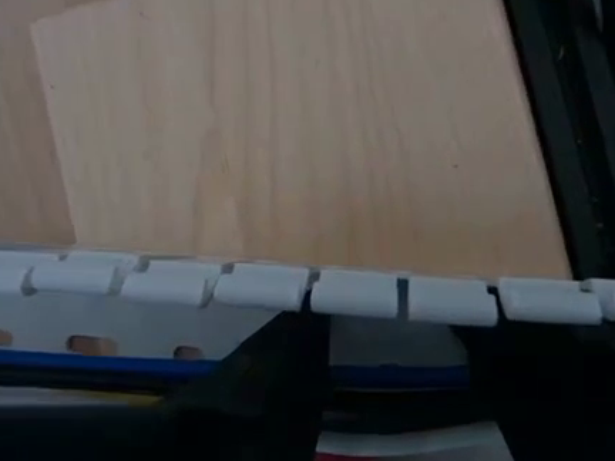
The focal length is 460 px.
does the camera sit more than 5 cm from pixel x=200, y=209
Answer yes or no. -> yes
